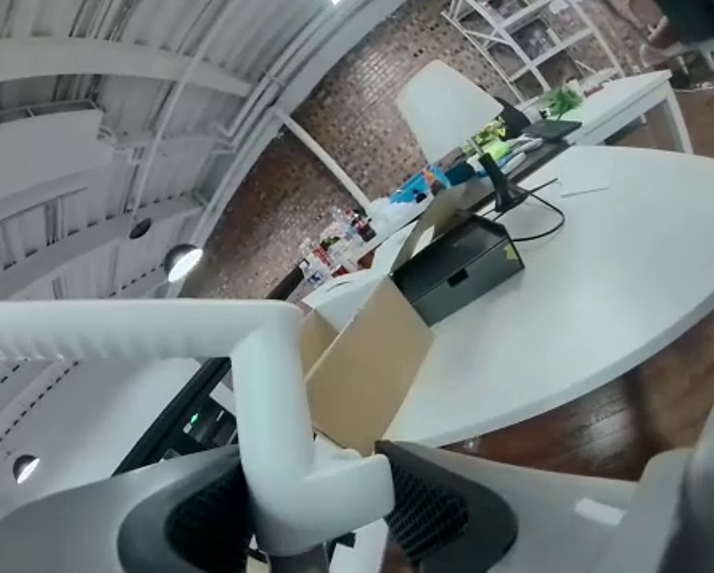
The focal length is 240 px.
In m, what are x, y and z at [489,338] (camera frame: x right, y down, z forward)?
(0.183, 0.066, 0.315)

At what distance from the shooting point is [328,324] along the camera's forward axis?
0.55 meters

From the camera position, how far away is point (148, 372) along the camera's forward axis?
390.3cm

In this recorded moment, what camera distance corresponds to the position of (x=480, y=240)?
0.41 m

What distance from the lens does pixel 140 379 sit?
12.088 feet

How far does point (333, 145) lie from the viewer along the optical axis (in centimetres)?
281.5

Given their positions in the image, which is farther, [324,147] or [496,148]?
[324,147]

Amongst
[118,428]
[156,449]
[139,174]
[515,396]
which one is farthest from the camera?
[118,428]

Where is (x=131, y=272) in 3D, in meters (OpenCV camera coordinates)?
(-3.853, -0.390, 3.138)

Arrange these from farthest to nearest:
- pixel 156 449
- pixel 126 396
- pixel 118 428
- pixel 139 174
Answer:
pixel 126 396
pixel 118 428
pixel 139 174
pixel 156 449

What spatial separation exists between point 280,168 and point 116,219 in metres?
2.16

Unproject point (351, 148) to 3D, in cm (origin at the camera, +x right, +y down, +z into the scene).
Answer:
(-2.8, -166.2, 281.0)

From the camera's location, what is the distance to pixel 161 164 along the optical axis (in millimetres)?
2207

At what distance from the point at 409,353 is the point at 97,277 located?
423.5cm

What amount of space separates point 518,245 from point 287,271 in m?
3.58

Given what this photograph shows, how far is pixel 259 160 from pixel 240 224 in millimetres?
1018

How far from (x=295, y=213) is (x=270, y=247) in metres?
0.67

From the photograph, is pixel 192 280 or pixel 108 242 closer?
pixel 108 242

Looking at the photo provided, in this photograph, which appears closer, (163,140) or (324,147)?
(163,140)

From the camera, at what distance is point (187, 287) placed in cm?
420.8

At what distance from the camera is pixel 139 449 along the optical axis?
0.36 metres

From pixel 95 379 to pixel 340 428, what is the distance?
5.99 metres

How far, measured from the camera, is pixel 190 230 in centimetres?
369.6
